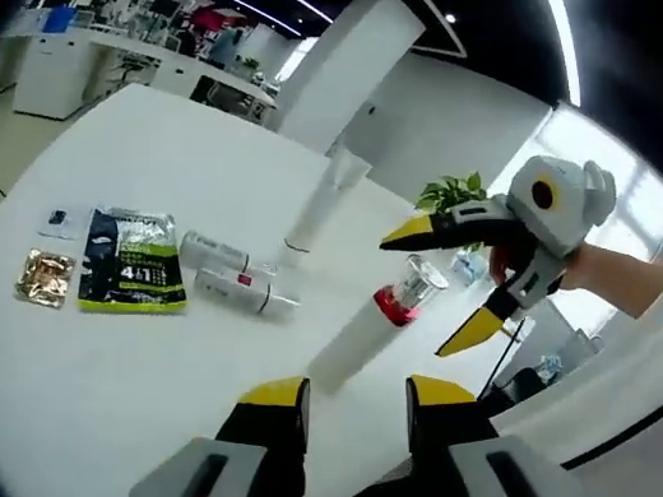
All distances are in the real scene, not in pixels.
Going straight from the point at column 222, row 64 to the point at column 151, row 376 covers 3779 millimeters.
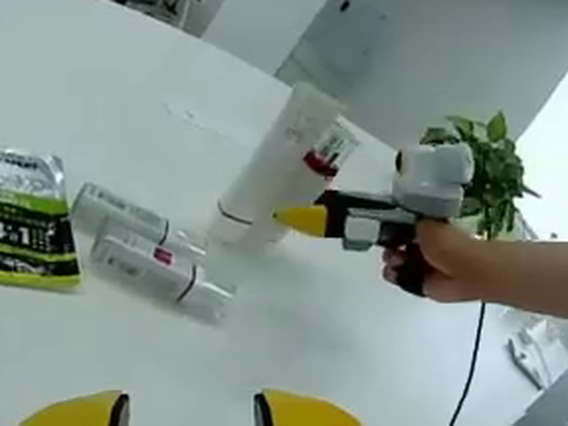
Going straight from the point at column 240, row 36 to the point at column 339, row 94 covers 1005 millimeters.
